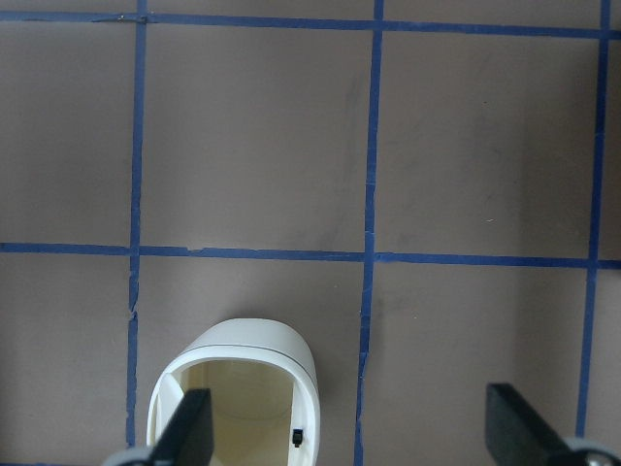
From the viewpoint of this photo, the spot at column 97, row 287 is 46.4 centimetres away.
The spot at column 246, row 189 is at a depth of 46.0 centimetres.
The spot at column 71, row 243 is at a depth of 46.1 centimetres.
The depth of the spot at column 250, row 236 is 46.3 centimetres.
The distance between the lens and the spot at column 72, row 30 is 44.7 centimetres.
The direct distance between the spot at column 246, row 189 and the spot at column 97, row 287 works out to 18.6 centimetres.
